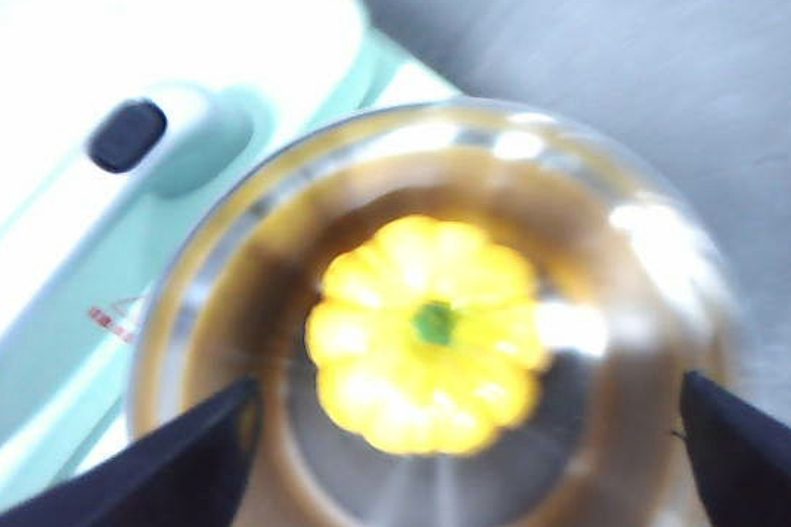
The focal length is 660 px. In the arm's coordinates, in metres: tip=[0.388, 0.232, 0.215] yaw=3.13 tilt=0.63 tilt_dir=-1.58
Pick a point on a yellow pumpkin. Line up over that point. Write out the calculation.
Yellow pumpkin: at (425, 332)
Going straight down, the gripper lands at: (470, 402)
Gap right in the image ~ -0.013 m
Gap up in the image ~ 0.021 m
Image right, in the arm's axes = (cos(yaw), sin(yaw)) = (cos(3.13), sin(3.13)) = (-1.000, 0.012)
Image up, in the arm's axes = (-sin(yaw), cos(yaw)) = (-0.012, -1.000)
Move = gap right * image right + gap up * image up = -0.013 * (-1.000, 0.012) + 0.021 * (-0.012, -1.000) = (0.013, -0.021) m
Goal = tip + move = (0.388, 0.232) + (0.013, -0.021) = (0.401, 0.211) m
Distance to move = sqrt(0.013**2 + (-0.021)**2) = 0.025 m
Lined up already (within 0.02 m)? 0.025 >= 0.02, so no
